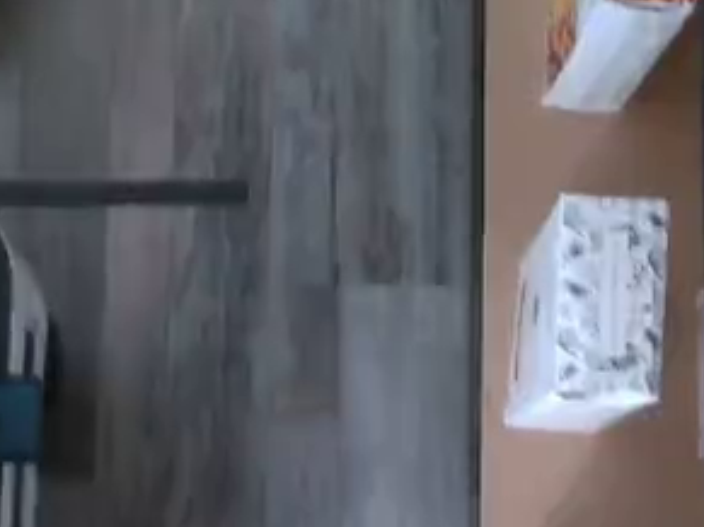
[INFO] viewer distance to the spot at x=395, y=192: 113 centimeters
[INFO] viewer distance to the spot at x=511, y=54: 108 centimeters
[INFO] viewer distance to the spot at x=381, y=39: 116 centimeters
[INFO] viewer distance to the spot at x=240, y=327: 110 centimeters
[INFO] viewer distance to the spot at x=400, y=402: 109 centimeters
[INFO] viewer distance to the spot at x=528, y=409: 92 centimeters
